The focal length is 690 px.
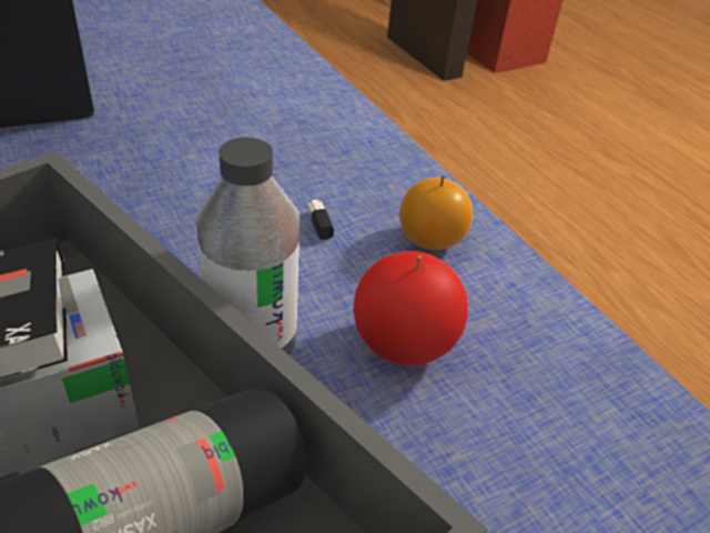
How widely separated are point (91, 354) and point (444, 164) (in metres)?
1.579

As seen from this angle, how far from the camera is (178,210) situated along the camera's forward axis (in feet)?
1.924

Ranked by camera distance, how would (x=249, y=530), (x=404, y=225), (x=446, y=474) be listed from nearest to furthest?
(x=249, y=530) < (x=446, y=474) < (x=404, y=225)

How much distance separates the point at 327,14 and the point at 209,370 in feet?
7.728

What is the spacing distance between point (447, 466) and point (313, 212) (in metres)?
0.248

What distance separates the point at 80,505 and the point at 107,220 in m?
0.229

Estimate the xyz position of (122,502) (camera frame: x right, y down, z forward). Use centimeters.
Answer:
(-9.7, 9.8, 28.6)

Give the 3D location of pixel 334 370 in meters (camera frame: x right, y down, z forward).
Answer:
(-0.014, 0.071, 0.468)

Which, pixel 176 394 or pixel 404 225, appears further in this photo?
pixel 404 225

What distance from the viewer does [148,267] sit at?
442mm

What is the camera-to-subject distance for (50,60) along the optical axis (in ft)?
2.040

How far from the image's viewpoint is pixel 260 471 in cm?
33.2

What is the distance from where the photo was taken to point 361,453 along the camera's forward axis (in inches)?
13.46

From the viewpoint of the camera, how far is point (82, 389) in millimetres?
369

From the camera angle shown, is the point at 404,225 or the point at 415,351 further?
the point at 404,225

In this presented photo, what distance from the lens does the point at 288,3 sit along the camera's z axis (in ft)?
8.612

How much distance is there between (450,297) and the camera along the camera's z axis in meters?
0.439

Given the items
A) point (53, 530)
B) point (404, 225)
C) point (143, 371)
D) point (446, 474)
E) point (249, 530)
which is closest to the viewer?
point (53, 530)

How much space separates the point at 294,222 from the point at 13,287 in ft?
0.524

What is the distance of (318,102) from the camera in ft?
2.445

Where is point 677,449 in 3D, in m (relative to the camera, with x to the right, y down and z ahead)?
(0.207, 0.117, 0.441)

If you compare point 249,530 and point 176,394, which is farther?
point 176,394

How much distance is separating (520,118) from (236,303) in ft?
5.996
